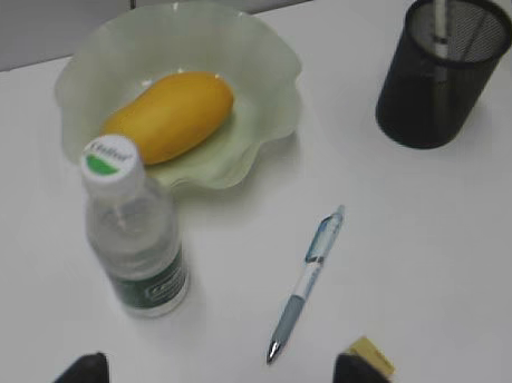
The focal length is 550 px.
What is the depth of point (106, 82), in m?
0.495
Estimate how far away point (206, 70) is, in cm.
52.6
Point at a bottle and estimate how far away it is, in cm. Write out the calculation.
Location: (133, 233)
Edge pixels: (87, 234), (175, 216)
Apparent size = √((175 − 87)² + (234 − 216)²) = 90 px
Physical size ≈ 5.5 cm
Depth = focal length × physical size ÷ apparent size = 550 × 5.5 ÷ 90 = 33.6 cm
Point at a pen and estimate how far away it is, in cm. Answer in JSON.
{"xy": [329, 227], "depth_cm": 44.7}
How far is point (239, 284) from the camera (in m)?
0.436
